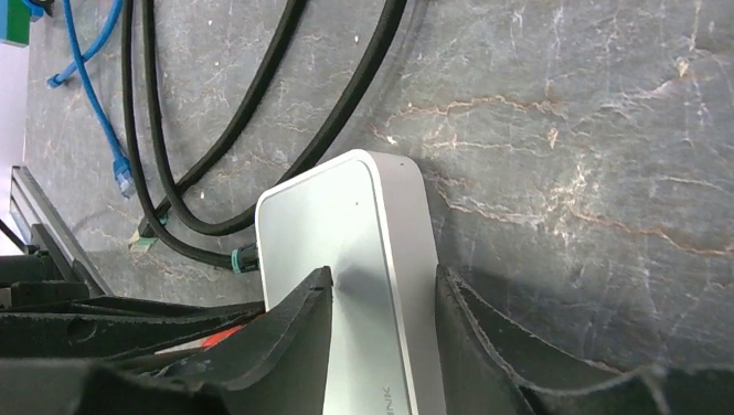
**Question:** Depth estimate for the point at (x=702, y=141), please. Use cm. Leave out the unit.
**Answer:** 10.2

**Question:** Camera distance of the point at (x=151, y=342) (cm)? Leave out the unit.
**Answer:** 17.7

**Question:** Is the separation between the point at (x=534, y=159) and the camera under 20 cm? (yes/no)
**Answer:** yes

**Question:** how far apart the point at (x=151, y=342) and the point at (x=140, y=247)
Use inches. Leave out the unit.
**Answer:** 7.5

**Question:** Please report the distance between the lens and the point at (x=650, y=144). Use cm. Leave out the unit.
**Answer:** 11.0

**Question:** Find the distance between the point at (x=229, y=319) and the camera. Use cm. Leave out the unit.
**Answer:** 20.0

